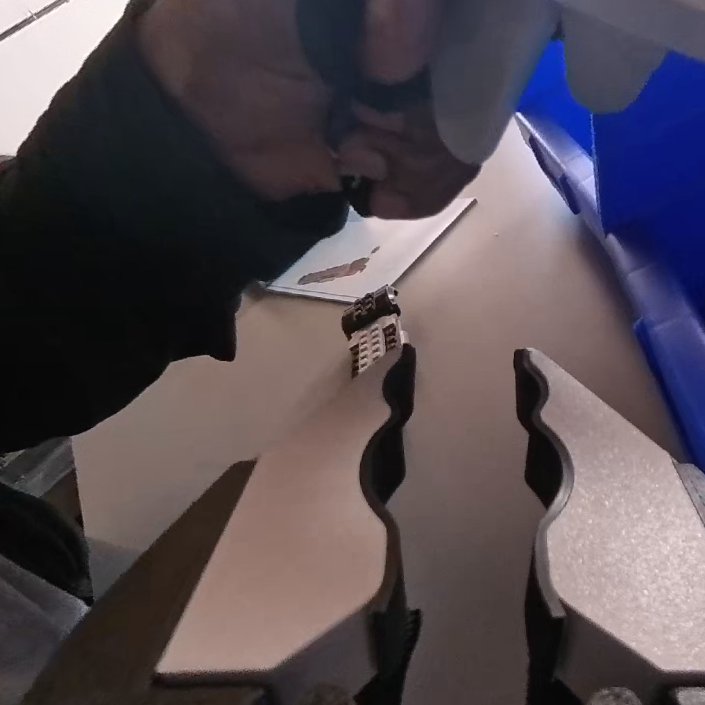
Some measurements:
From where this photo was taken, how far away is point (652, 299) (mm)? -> Somewhere near 163 millimetres.
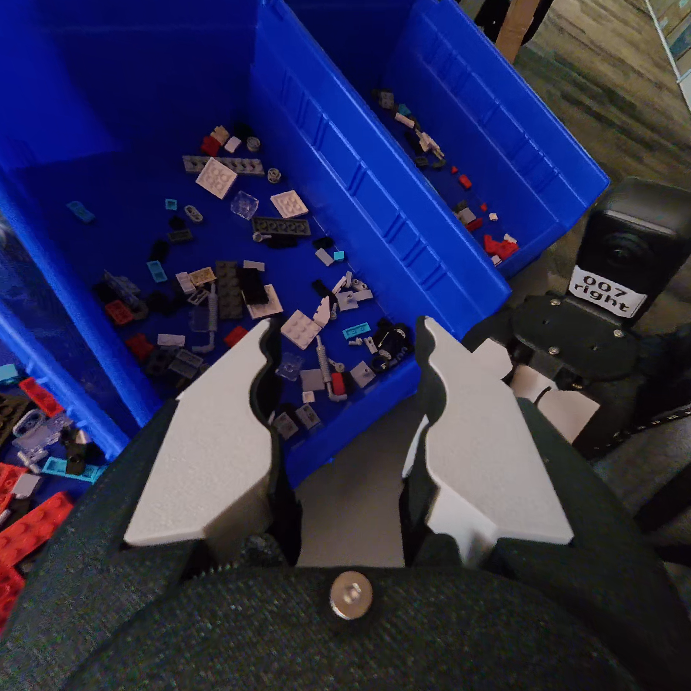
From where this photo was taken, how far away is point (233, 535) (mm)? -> Somewhere near 65 millimetres.
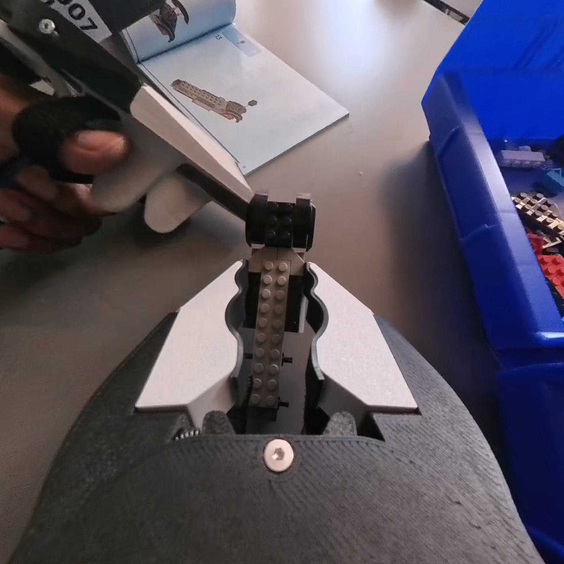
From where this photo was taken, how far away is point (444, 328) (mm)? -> Somewhere near 164 millimetres.
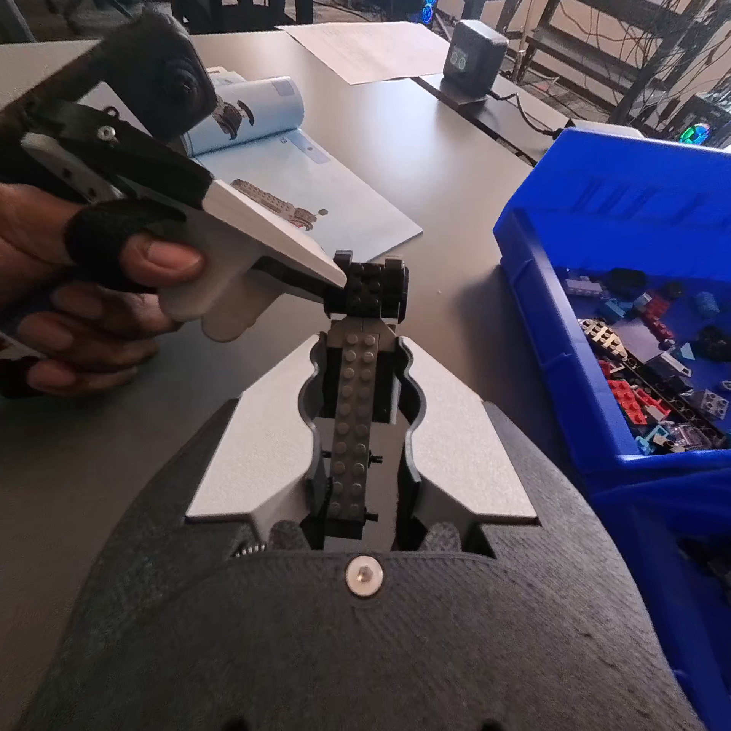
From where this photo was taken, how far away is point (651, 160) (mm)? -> Somewhere near 218 millimetres.
